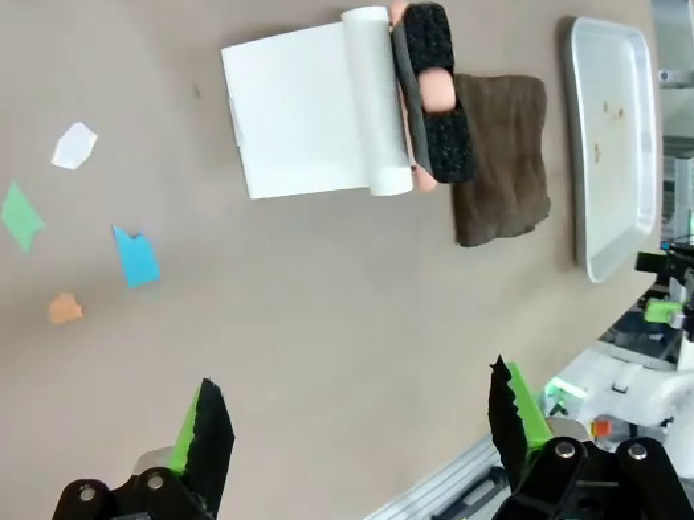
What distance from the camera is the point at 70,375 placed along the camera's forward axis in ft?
0.867

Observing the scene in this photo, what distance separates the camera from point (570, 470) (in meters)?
0.083

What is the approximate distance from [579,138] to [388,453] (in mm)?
445

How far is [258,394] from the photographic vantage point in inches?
13.88

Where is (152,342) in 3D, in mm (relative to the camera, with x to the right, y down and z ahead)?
(-128, 54, 295)

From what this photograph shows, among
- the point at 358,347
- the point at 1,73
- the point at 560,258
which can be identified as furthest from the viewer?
the point at 560,258

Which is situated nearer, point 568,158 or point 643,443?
point 643,443

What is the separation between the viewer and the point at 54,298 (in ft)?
0.828

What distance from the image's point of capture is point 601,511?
8.7 centimetres

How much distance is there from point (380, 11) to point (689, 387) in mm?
898

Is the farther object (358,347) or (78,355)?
(358,347)

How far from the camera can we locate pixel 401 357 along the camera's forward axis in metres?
0.439

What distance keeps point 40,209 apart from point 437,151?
22.2 cm

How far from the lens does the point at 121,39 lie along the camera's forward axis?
0.811ft

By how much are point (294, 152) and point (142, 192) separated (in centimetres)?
9.9

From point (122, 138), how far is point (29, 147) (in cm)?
5.8

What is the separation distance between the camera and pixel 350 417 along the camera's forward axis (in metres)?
0.413

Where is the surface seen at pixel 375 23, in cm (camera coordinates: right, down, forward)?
(1.6, -13.2, 24.3)

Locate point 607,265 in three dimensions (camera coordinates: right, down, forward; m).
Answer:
(0.390, 0.007, 0.646)

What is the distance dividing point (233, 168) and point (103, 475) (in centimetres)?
23.6

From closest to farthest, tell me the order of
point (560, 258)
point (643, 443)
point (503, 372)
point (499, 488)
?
point (643, 443) < point (503, 372) < point (560, 258) < point (499, 488)

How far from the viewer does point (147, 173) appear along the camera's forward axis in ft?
0.904

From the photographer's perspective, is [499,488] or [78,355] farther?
[499,488]
